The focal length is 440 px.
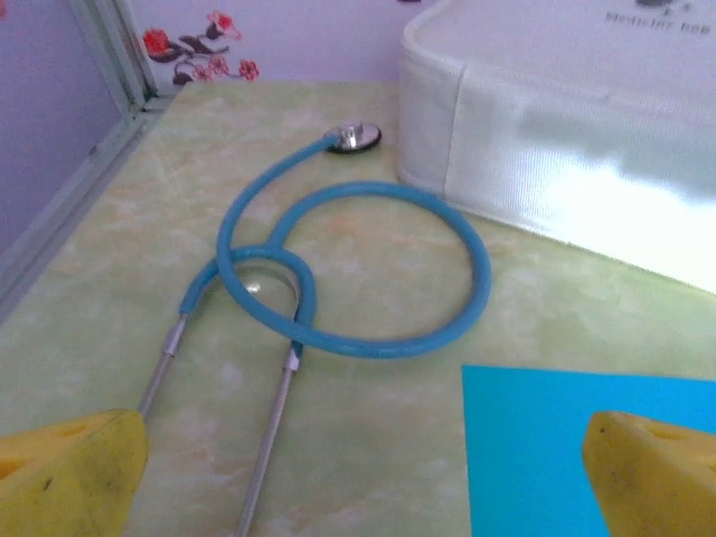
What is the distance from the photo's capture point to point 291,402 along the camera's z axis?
0.200m

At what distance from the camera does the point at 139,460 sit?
93 mm

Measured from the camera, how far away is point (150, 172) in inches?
12.91

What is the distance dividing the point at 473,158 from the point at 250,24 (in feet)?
0.949

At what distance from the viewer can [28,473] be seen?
6.6cm

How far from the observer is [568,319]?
0.739 feet

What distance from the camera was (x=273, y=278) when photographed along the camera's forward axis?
24.8 centimetres

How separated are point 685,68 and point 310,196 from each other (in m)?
0.210

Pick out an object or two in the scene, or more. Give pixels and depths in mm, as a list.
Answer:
- blue stethoscope (369, 192): 296 mm

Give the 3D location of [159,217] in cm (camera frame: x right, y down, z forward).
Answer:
(-13.2, -3.4, 29.2)

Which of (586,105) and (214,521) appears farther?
(586,105)

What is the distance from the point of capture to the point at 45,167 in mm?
353

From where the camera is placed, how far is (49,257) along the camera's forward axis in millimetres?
281

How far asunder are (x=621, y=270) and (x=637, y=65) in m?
0.106

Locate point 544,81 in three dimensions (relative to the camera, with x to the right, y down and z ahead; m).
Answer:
(0.090, -0.091, 0.212)

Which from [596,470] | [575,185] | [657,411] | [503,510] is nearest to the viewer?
[596,470]

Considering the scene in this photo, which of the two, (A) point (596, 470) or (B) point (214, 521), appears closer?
(A) point (596, 470)

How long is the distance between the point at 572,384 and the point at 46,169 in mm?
406
